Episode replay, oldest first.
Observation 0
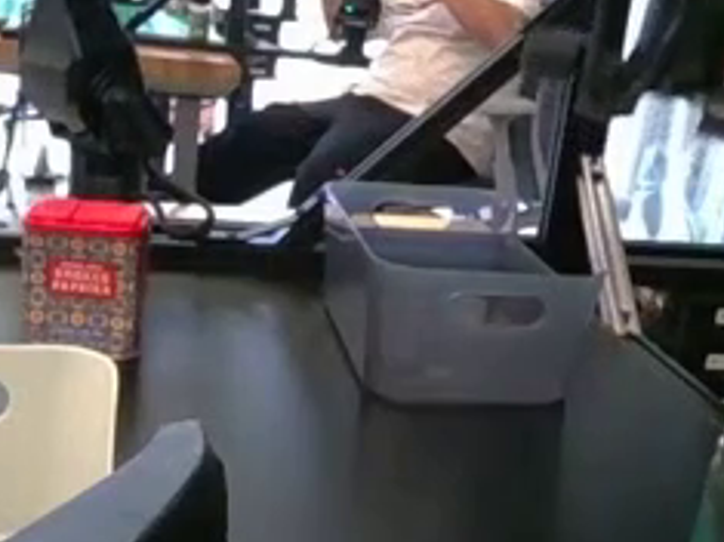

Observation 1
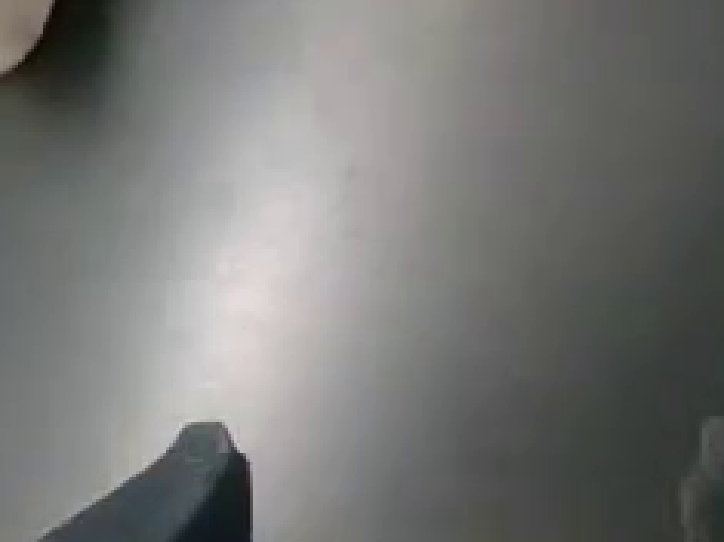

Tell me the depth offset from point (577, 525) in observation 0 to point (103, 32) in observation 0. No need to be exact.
204 mm
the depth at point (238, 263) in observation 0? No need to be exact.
743 mm
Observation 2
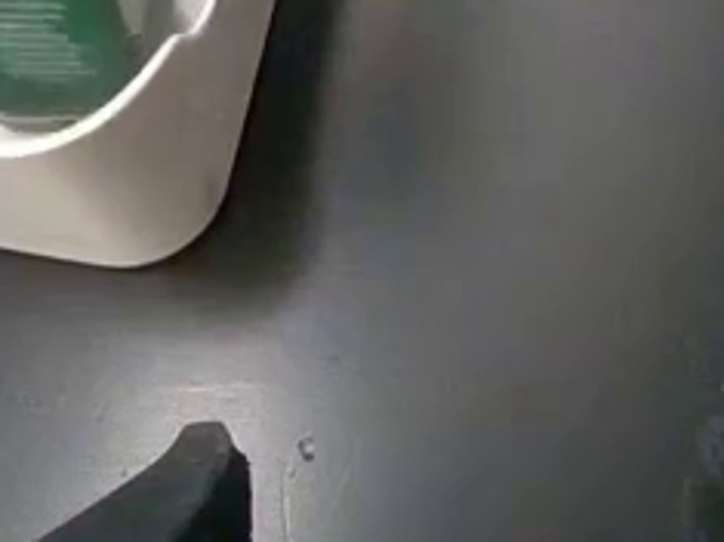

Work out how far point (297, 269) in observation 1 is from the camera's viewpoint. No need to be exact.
320 mm
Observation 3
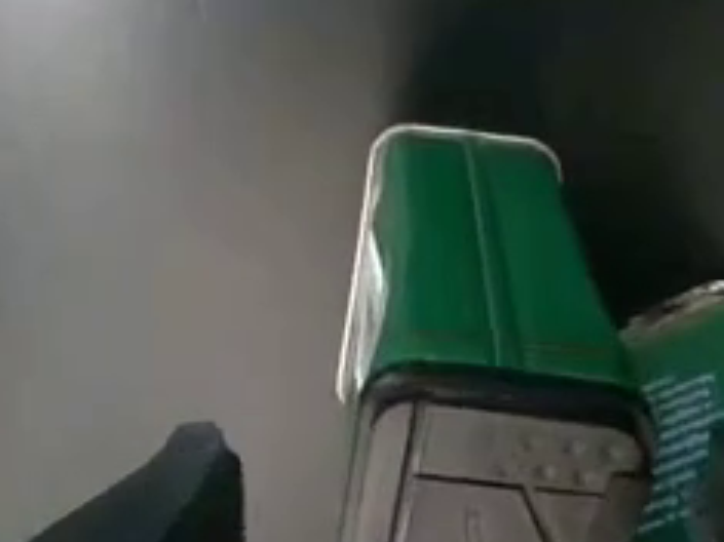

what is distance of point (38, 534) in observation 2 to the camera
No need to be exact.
221 mm
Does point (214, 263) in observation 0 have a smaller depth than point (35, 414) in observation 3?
no
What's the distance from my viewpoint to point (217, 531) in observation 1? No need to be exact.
86 mm
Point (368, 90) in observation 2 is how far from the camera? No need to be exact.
254 mm
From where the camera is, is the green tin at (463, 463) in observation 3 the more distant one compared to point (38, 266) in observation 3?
no
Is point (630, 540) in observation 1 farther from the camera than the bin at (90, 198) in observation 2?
yes
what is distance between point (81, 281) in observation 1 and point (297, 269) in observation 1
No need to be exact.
72 mm
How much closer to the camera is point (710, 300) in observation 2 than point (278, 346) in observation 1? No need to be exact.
86 mm
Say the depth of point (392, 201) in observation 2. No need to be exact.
244 mm
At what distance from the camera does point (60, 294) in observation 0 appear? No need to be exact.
560 mm
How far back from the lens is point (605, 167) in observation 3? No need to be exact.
180 mm
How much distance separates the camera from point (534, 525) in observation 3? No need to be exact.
107 mm
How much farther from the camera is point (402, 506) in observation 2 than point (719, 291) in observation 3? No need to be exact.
43 mm
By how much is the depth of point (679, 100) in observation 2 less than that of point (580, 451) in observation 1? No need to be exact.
55 mm
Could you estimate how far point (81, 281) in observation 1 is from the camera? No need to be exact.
328 mm
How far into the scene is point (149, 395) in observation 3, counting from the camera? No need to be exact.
207 mm
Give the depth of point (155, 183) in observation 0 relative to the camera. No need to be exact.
714 mm
